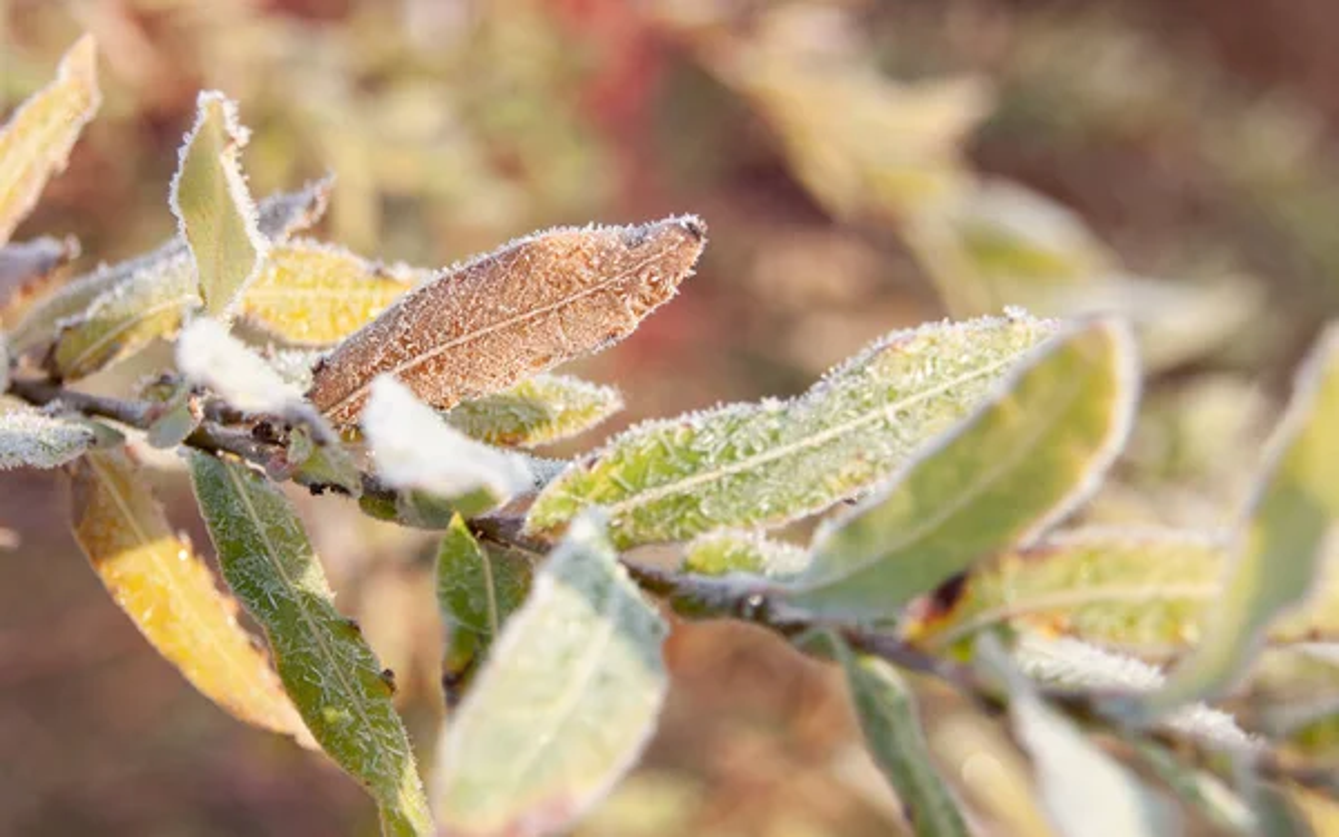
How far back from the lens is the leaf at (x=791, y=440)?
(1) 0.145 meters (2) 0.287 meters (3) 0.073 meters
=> 1
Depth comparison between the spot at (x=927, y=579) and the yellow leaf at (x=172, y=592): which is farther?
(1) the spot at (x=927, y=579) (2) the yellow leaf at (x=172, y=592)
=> 2
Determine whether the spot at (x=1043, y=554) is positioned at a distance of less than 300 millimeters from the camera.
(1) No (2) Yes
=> 2
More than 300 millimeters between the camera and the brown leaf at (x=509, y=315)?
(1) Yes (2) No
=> 2
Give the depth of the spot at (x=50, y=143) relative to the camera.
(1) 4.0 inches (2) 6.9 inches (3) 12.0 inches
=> 2
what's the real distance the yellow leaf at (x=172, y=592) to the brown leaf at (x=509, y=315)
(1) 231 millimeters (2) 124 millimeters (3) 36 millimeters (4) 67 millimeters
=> 3
